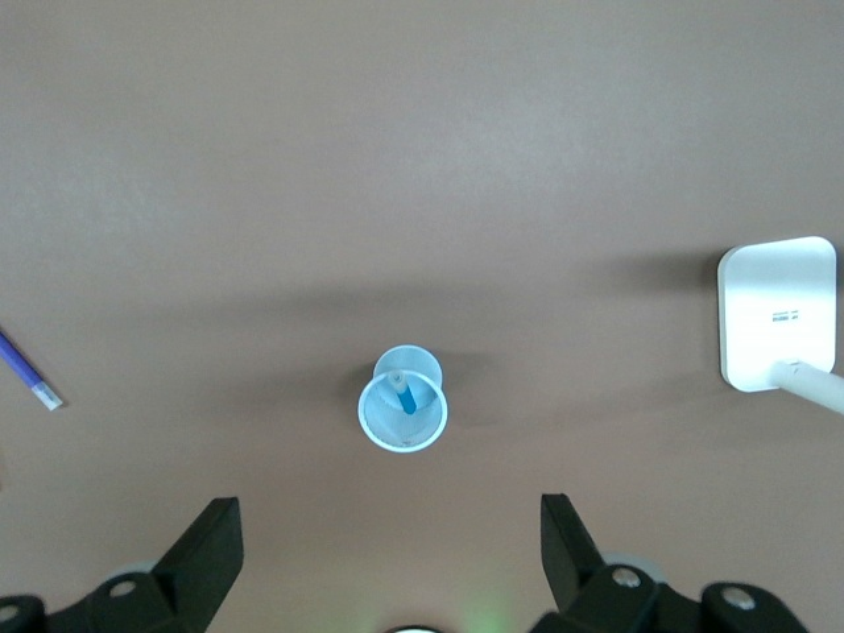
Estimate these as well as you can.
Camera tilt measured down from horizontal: 77°
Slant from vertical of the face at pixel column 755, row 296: 87°
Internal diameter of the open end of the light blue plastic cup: 8.2 centimetres
